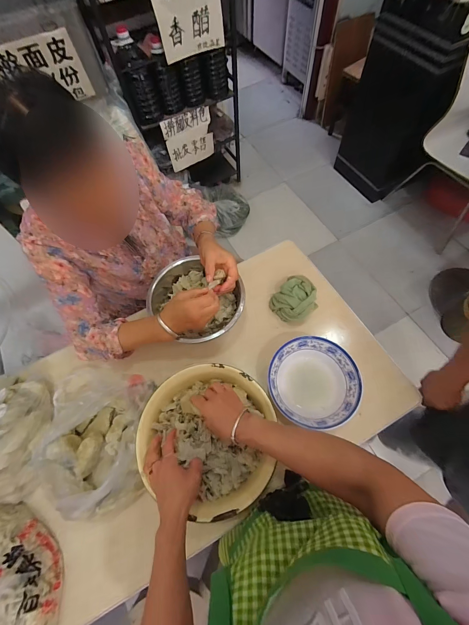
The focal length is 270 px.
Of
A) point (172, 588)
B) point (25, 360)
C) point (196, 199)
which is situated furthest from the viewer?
point (25, 360)

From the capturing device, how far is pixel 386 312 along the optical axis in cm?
157.8

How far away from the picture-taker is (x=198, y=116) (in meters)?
1.423

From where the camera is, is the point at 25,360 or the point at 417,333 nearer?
the point at 25,360

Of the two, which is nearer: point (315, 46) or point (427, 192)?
point (427, 192)

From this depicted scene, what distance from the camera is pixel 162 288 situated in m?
0.764

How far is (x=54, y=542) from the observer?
53.8cm

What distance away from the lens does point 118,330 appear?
601mm

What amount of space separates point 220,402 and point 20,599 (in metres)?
0.456

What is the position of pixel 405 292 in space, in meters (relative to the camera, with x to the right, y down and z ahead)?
(0.961, -0.110, 1.526)

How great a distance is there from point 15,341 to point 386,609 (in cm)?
117.9

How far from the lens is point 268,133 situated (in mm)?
2349

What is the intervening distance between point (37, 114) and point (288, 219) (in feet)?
6.412

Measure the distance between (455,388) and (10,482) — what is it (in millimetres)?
906

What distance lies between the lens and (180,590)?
348mm

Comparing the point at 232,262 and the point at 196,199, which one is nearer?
the point at 232,262

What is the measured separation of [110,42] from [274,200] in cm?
133.4

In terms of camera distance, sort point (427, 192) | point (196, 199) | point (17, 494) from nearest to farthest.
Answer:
point (17, 494) < point (196, 199) < point (427, 192)

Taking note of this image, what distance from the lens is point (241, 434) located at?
0.453 m

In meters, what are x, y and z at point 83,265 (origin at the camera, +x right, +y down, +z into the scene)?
(-0.375, -0.116, 0.675)

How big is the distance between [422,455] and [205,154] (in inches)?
67.56

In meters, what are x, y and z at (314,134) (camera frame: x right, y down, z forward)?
(0.625, -1.388, 2.109)

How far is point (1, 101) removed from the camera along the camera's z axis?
0.389m
